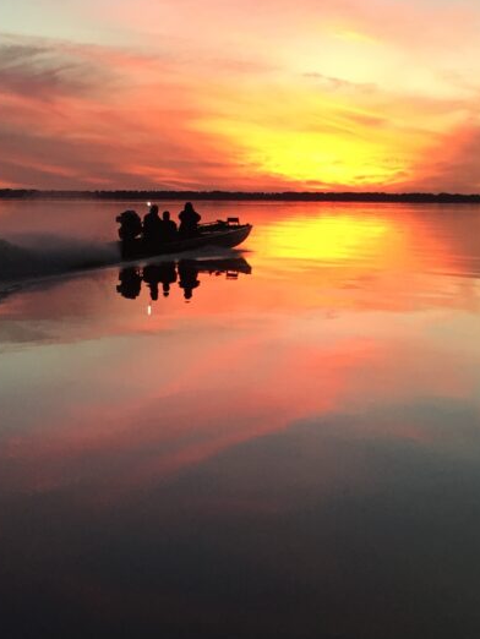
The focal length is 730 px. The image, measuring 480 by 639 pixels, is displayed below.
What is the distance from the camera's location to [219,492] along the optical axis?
25.1 ft

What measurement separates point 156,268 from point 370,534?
97.2 ft

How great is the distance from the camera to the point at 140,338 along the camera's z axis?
1616 cm

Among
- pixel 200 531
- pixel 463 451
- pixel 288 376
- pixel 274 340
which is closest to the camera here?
pixel 200 531

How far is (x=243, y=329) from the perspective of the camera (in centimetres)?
1756

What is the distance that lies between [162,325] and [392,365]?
6.50 metres

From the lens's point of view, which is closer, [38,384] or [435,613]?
[435,613]

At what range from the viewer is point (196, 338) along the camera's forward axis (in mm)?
16293

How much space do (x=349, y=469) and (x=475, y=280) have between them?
21.8m

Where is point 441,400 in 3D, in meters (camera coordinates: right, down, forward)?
(3.09, 1.26, 11.35)

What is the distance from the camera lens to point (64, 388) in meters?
11.7

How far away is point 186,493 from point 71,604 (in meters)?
2.39

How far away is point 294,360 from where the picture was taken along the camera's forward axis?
14185 mm

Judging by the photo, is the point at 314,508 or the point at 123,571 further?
the point at 314,508

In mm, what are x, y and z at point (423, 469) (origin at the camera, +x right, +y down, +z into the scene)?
(2089, 1723, 8411)

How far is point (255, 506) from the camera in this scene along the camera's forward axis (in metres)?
7.36

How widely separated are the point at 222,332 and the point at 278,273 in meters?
15.8

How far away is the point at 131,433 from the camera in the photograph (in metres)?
9.50

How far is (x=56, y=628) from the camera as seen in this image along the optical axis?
5005 millimetres

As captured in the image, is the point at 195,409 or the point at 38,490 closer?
the point at 38,490

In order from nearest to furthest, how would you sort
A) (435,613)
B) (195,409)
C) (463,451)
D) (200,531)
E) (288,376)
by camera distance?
(435,613) < (200,531) < (463,451) < (195,409) < (288,376)

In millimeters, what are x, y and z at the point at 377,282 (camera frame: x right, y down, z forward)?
(5293, -1422, 28466)

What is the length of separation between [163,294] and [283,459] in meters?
16.6
